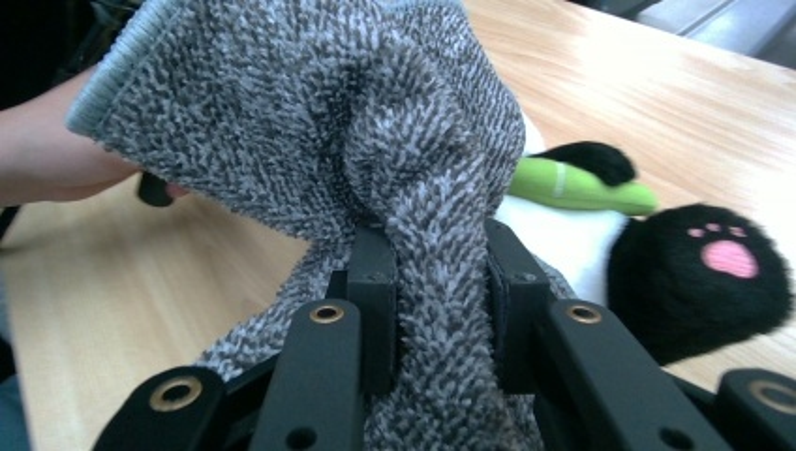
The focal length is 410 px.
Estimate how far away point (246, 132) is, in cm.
8.6
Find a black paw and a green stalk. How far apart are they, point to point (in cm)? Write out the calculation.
Black paw: pixel (701, 273), depth ≈ 11.8 cm
Green stalk: pixel (577, 188), depth ≈ 14.9 cm
Offset in the image plane ≈ 3.5 cm
Depth offset = 14.9 - 11.8 = 3.1 cm
Straight-line distance = √(offset in the image plane² + depth offset²) = √(3.5² + 3.1²) = 4.7 cm
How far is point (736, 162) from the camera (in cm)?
29.2
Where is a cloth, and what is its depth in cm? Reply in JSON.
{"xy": [376, 149], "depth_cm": 8.2}
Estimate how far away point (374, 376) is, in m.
0.075
